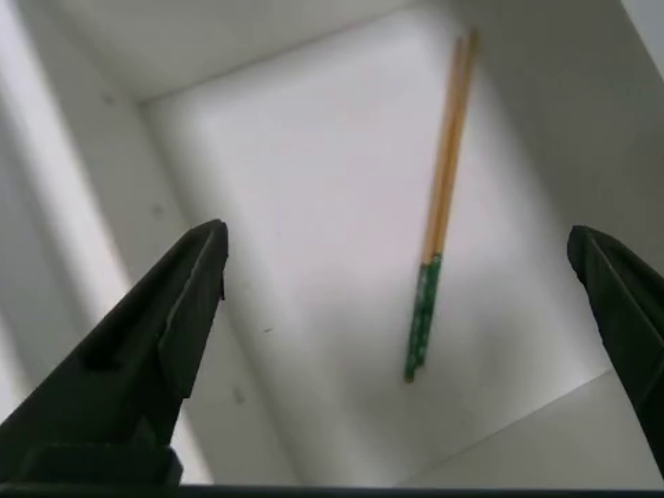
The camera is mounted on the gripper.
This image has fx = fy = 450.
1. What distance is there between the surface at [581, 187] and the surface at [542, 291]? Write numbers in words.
Eight centimetres.
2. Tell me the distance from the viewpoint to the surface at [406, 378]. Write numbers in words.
Twenty-seven centimetres.
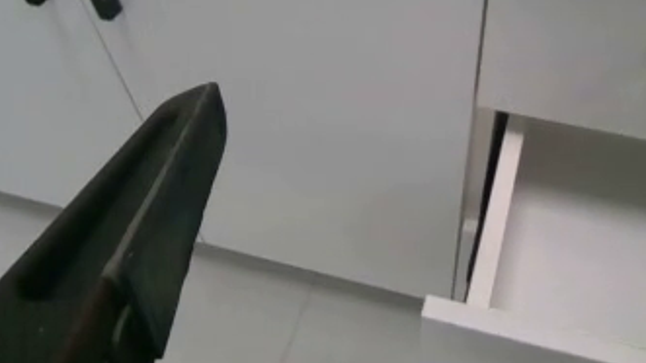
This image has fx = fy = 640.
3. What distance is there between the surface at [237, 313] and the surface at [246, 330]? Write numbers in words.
Three centimetres.
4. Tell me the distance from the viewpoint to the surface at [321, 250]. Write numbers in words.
Eighty-three centimetres.
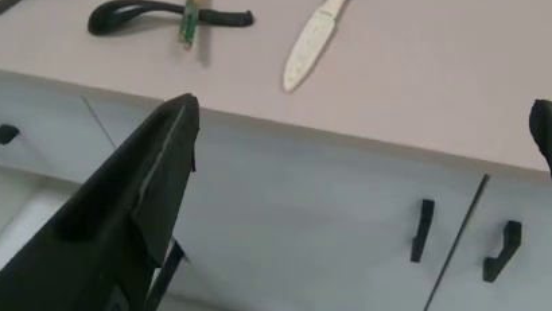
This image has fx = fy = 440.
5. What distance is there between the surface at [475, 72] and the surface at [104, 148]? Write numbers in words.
Thirty-nine centimetres.
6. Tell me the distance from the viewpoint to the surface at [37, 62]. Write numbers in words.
Forty centimetres.
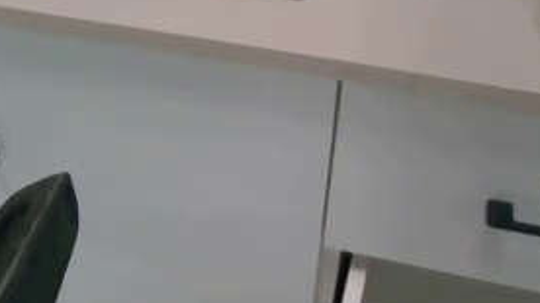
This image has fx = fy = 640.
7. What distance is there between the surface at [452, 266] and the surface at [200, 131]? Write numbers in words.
Twenty-five centimetres.
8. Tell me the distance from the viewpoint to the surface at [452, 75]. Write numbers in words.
Forty-one centimetres.
